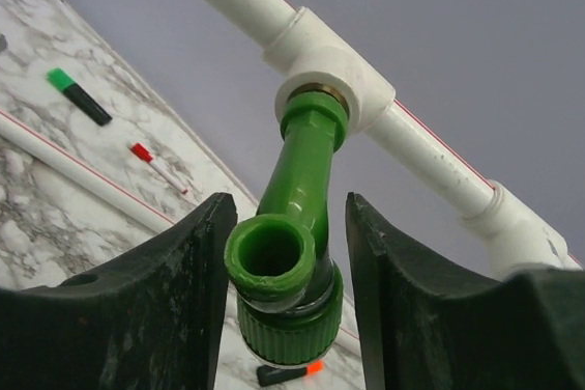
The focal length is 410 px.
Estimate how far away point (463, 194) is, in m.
0.227
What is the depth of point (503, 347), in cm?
3.6
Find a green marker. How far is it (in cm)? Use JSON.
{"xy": [63, 82], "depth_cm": 58.2}
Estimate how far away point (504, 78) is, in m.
0.534
